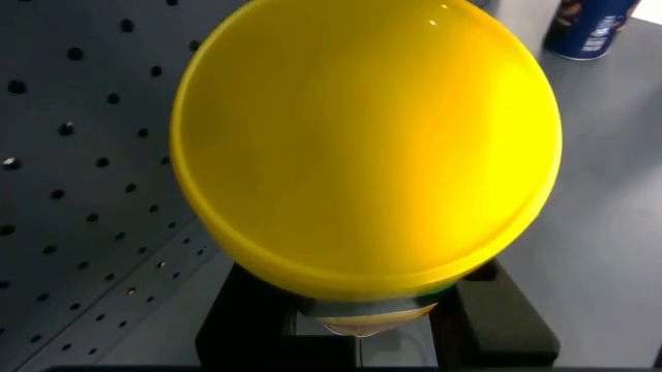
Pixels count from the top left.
The distance from the camera to point [104, 180] is 20.5cm.
Relative to the camera, point [568, 129] sits at a depth of 32.2cm.
Relative to the camera, point [76, 167] sits at a depth of 19.0cm.
Point [83, 141] sits 18.6cm from the camera.
Relative to point [150, 168], point [151, 329] is further back by 4.7cm.
Going straight from point [150, 168] to point [151, 329] covers 13.6cm.
